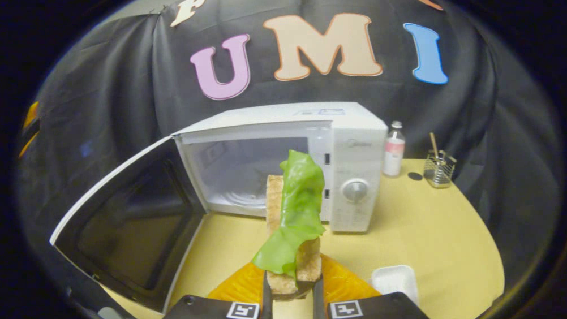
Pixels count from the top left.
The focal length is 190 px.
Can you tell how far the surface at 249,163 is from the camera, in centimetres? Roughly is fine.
58 cm.
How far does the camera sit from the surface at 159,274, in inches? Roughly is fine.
8 in.
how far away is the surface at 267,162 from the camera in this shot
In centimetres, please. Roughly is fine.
58 cm.
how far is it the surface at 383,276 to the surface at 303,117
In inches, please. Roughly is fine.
14 in.
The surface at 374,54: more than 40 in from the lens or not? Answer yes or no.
No.
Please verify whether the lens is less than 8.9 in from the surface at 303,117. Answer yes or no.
No.
